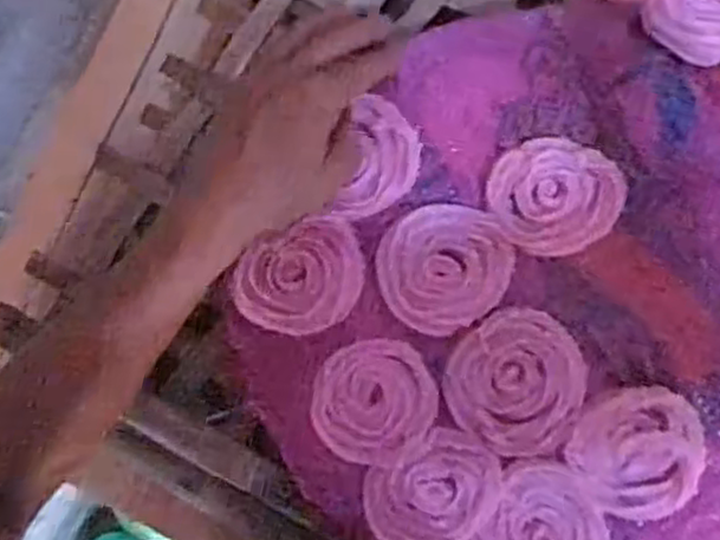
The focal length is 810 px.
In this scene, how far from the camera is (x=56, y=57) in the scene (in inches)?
26.90

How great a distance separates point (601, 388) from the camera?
19.03 inches

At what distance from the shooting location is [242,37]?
0.511 meters

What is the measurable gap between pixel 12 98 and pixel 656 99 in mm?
514

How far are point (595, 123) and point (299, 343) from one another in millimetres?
218

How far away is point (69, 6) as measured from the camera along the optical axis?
2.231 feet

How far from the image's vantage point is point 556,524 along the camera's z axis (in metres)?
0.470

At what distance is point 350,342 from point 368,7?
0.208 metres

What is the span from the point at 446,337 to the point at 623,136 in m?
0.159

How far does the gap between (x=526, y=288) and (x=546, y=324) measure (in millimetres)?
23

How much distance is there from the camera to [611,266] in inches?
19.22

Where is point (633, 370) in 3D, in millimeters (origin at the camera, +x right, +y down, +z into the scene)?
(155, 58, 485)

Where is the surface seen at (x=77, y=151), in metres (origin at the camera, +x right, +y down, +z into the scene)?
(-0.196, -0.082, 0.546)

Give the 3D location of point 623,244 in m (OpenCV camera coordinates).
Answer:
(0.152, -0.015, 0.491)

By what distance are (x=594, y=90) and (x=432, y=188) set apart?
0.374 ft

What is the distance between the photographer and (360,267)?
0.479 meters

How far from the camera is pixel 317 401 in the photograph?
480 millimetres

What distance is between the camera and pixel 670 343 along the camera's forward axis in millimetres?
484
